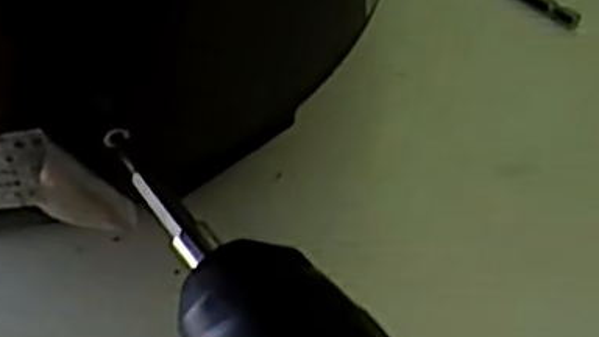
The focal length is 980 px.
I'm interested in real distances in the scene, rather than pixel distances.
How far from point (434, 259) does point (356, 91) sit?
0.07 meters

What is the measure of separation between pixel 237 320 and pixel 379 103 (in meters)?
0.15

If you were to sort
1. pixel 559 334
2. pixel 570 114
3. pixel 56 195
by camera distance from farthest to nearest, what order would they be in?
pixel 570 114
pixel 559 334
pixel 56 195

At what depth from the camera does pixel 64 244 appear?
0.32m

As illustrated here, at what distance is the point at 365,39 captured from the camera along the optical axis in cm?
37.1

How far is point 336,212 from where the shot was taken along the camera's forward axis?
32.5 centimetres

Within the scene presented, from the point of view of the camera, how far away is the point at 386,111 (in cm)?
35.1

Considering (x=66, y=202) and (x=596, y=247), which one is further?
(x=596, y=247)

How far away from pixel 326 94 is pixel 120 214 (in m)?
0.11

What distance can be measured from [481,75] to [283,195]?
0.09m

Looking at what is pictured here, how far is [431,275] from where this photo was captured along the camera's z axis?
311 millimetres

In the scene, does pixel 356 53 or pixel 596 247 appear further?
pixel 356 53

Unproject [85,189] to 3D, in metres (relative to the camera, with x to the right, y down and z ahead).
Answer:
(-0.057, 0.006, 0.262)

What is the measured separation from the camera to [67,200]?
0.26 meters

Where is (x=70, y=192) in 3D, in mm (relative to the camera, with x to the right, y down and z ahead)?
(-60, 6, 262)

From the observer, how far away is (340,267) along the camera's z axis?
311 millimetres

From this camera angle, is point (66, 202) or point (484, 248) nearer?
point (66, 202)

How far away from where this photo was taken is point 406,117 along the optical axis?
1.147ft

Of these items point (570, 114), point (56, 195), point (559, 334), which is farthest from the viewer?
point (570, 114)

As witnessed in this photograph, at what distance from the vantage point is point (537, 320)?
11.88 inches

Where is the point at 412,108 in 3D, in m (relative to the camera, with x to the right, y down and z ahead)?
(0.041, -0.022, 0.352)

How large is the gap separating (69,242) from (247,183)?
2.39 inches

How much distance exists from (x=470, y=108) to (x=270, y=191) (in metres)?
0.08
